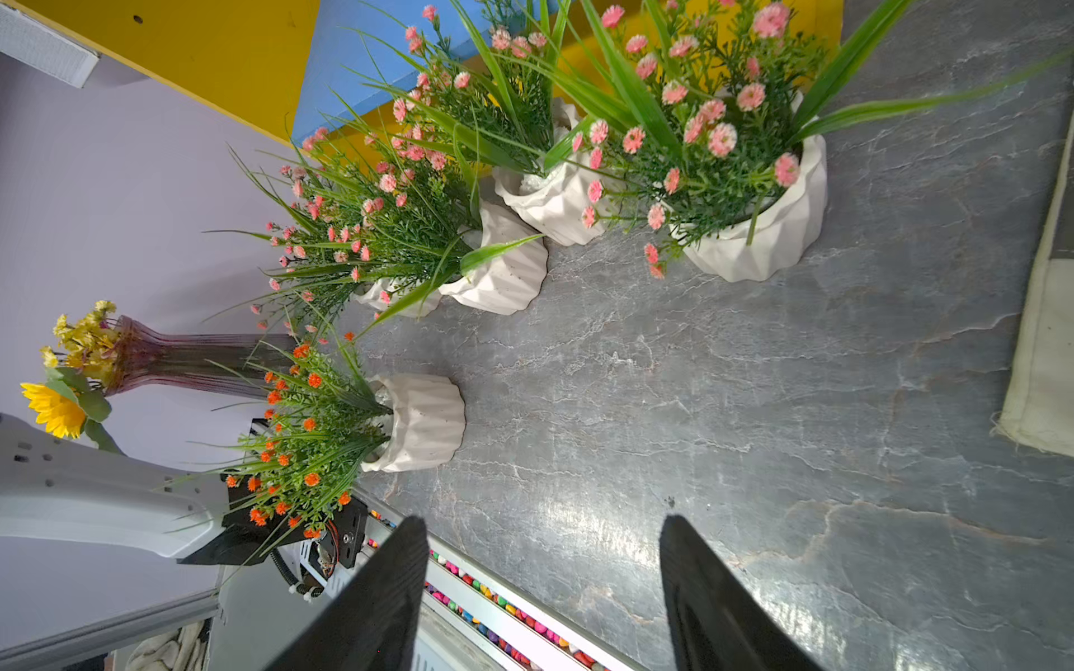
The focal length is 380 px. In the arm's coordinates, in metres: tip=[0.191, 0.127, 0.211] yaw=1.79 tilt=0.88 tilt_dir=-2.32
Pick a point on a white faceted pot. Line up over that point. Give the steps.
White faceted pot: at (550, 208)
Going straight down, the gripper lands at: (709, 465)
Offset right in the picture ≈ -0.087 m
Offset up in the picture ≈ 0.176 m
Picture right, in the arm's axes = (cos(yaw), sin(yaw)) = (cos(1.79), sin(1.79)) = (-0.217, 0.976)
Picture up, in the arm's axes = (-sin(yaw), cos(yaw)) = (-0.976, -0.217)
Move = offset right × picture right + offset up × picture up = -0.087 × (-0.217, 0.976) + 0.176 × (-0.976, -0.217) = (-0.153, -0.123) m
Target = tip + move = (0.191, 0.127) + (-0.153, -0.123) = (0.038, 0.004) m
Length of the move = √((-0.153)² + (-0.123)²) = 0.196 m
Already lined up (within 0.02 m)? 0.196 ≥ 0.02, so no
